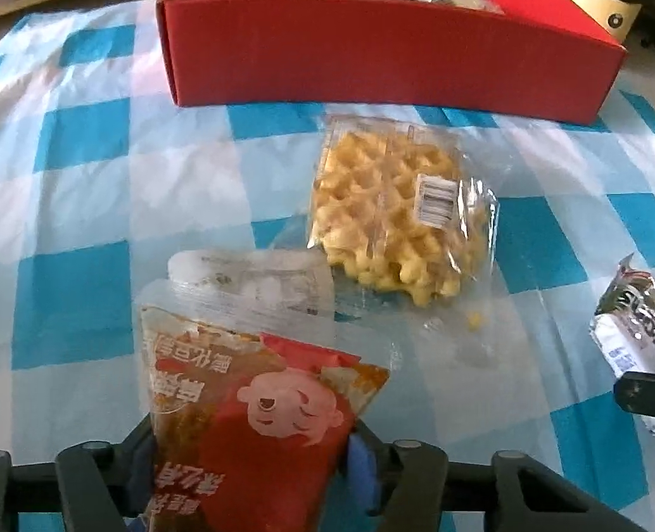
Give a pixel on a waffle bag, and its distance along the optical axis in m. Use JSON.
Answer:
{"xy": [401, 216], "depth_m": 0.189}

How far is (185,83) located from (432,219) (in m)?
0.154

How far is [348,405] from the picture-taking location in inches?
4.82

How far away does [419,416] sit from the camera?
0.176 meters

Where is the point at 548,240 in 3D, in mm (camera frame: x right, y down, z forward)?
(118, -16, 233)

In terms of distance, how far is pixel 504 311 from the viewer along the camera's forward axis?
0.206m

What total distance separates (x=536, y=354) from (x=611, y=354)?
36 mm

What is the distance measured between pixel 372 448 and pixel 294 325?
0.039 metres

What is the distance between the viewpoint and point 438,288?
7.27 inches

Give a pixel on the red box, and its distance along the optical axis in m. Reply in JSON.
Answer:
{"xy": [382, 57], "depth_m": 0.245}

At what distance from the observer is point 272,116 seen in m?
0.257

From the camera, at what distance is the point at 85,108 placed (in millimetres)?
249

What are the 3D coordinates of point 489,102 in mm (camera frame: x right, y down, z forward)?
(106, -105, 279)

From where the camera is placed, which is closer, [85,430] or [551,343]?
[85,430]

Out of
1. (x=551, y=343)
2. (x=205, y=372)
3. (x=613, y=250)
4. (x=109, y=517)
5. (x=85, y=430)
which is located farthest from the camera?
(x=613, y=250)

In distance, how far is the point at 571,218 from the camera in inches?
9.67

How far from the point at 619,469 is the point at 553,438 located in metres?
0.043

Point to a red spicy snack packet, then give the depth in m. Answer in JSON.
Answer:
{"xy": [249, 425], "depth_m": 0.115}

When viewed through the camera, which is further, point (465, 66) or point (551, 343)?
point (465, 66)

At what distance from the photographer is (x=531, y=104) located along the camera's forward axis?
0.280 m
